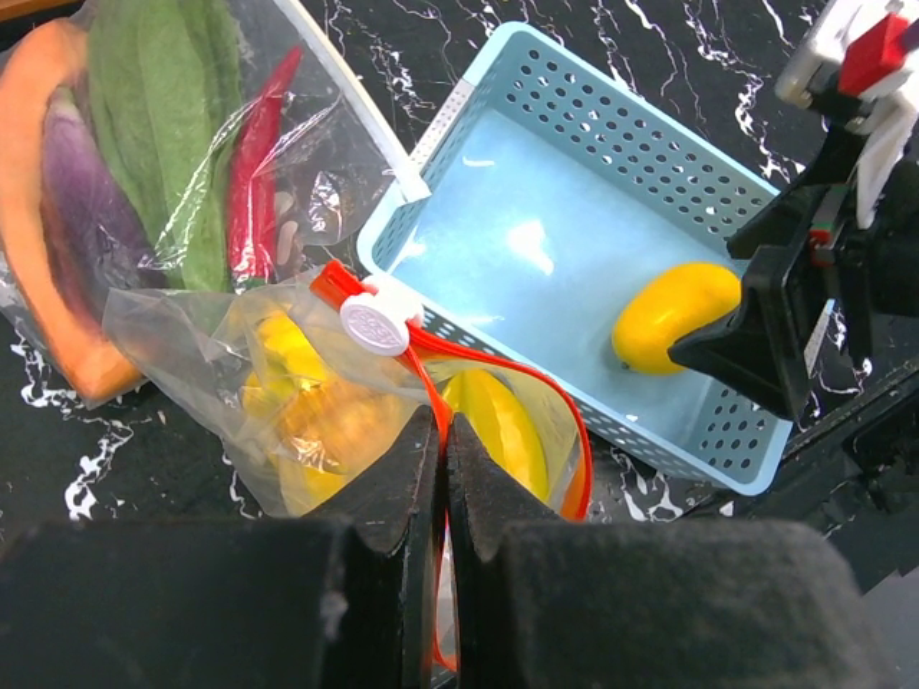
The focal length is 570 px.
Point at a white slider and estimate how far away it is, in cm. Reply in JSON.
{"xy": [375, 319], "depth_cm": 11.4}
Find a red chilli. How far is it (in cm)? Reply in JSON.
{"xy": [250, 237], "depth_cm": 34.6}
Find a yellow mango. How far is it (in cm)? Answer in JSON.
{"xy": [687, 297], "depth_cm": 40.5}
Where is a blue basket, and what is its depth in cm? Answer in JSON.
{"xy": [572, 193], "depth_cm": 45.2}
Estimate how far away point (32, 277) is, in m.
0.324
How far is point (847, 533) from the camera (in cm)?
44.6
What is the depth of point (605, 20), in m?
0.498
